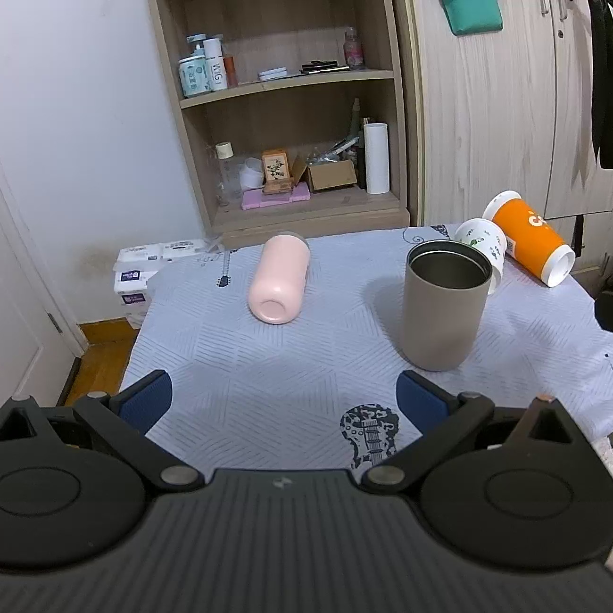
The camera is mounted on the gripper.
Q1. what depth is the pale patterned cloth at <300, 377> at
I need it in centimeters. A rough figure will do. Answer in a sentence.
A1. Measured from the camera, the pale patterned cloth at <300, 377> is 32 cm away.

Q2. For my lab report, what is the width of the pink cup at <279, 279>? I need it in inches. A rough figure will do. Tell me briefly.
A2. The pink cup at <279, 279> is approximately 2 in in width.

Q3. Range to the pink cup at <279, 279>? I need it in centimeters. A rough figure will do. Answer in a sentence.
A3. Looking through the camera, the pink cup at <279, 279> is about 36 cm away.

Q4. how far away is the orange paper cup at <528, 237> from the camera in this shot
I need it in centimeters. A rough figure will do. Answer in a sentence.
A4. The distance from the camera to the orange paper cup at <528, 237> is 36 cm.

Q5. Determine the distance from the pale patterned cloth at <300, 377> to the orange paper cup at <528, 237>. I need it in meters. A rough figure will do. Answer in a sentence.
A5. The distance from the pale patterned cloth at <300, 377> to the orange paper cup at <528, 237> is 0.34 m.

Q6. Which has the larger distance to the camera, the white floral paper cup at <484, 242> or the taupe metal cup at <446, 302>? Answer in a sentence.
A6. Seen from the camera, of the white floral paper cup at <484, 242> and the taupe metal cup at <446, 302> the further one is the white floral paper cup.

